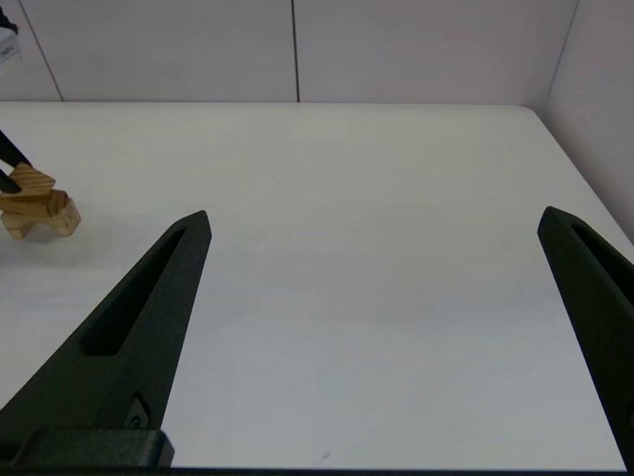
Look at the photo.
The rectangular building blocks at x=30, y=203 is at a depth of 416 millimetres.
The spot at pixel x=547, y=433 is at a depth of 272 millimetres.
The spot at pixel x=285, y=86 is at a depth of 674 millimetres.
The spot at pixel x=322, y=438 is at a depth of 276 millimetres.
